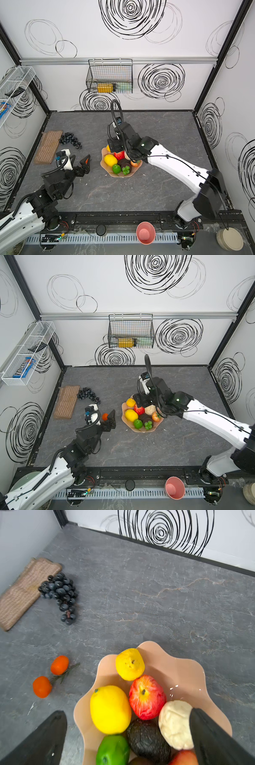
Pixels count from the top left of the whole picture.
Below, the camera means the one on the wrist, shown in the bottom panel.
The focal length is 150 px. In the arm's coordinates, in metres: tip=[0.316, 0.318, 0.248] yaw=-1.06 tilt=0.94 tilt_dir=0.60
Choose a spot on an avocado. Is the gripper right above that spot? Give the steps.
Avocado: at (147, 738)
Spot straight below the gripper: (137, 713)
Gap right in the image: about 0.014 m
Gap up in the image: about -0.034 m
Image right, in the arm's axes = (cos(yaw), sin(yaw)) = (cos(-1.06), sin(-1.06)) = (0.489, -0.872)
Image up, in the arm's axes = (-sin(yaw), cos(yaw)) = (0.872, 0.489)
Move = gap right * image right + gap up * image up = 0.014 * (0.489, -0.872) + (-0.034) * (0.872, 0.489) = (-0.023, -0.029) m
Goal = tip + move = (0.316, 0.318) + (-0.023, -0.029) = (0.293, 0.289) m
Distance to move = sqrt((-0.023)^2 + (-0.029)^2) = 0.037 m
Lined up (within 0.02 m)? 0.037 >= 0.02, so no
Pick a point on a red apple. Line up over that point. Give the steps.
Red apple: at (146, 699)
Spot straight below the gripper: (137, 713)
Gap right in the image: about 0.015 m
Gap up in the image: about 0.019 m
Image right, in the arm's axes = (cos(yaw), sin(yaw)) = (cos(-1.06), sin(-1.06)) = (0.489, -0.872)
Image up, in the arm's axes = (-sin(yaw), cos(yaw)) = (0.872, 0.489)
Move = gap right * image right + gap up * image up = 0.015 * (0.489, -0.872) + 0.019 * (0.872, 0.489) = (0.024, -0.004) m
Goal = tip + move = (0.316, 0.318) + (0.024, -0.004) = (0.340, 0.314) m
Distance to move = sqrt(0.024^2 + (-0.004)^2) = 0.024 m
Already lined up (within 0.02 m)? 0.024 >= 0.02, so no
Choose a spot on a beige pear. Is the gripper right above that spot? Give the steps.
Beige pear: at (173, 723)
Spot straight below the gripper: (137, 713)
Gap right in the image: about 0.054 m
Gap up in the image: about -0.013 m
Image right, in the arm's axes = (cos(yaw), sin(yaw)) = (cos(-1.06), sin(-1.06)) = (0.489, -0.872)
Image up, in the arm's axes = (-sin(yaw), cos(yaw)) = (0.872, 0.489)
Move = gap right * image right + gap up * image up = 0.054 * (0.489, -0.872) + (-0.013) * (0.872, 0.489) = (0.015, -0.053) m
Goal = tip + move = (0.316, 0.318) + (0.015, -0.053) = (0.331, 0.265) m
Distance to move = sqrt(0.015^2 + (-0.053)^2) = 0.055 m
Lined up (within 0.02 m)? 0.055 >= 0.02, so no
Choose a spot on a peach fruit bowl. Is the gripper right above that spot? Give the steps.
Peach fruit bowl: at (184, 661)
Spot straight below the gripper: (137, 713)
Gap right in the image: about 0.090 m
Gap up in the image: about 0.081 m
Image right, in the arm's axes = (cos(yaw), sin(yaw)) = (cos(-1.06), sin(-1.06)) = (0.489, -0.872)
Image up, in the arm's axes = (-sin(yaw), cos(yaw)) = (0.872, 0.489)
Move = gap right * image right + gap up * image up = 0.090 * (0.489, -0.872) + 0.081 * (0.872, 0.489) = (0.115, -0.039) m
Goal = tip + move = (0.316, 0.318) + (0.115, -0.039) = (0.431, 0.279) m
Distance to move = sqrt(0.115^2 + (-0.039)^2) = 0.121 m
Lined up (within 0.02 m)? 0.121 >= 0.02, so no
